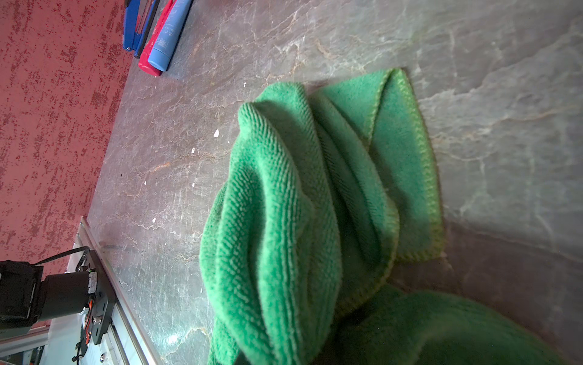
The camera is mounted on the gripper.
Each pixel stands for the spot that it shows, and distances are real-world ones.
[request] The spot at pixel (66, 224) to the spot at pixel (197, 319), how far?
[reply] 0.641 metres
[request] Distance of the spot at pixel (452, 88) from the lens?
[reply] 0.105 metres
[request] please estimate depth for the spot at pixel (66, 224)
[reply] 0.562 metres
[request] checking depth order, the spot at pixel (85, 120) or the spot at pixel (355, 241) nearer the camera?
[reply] The spot at pixel (355, 241)
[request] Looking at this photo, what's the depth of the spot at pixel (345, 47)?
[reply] 0.149 metres
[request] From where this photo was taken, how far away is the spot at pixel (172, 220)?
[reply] 0.258 metres
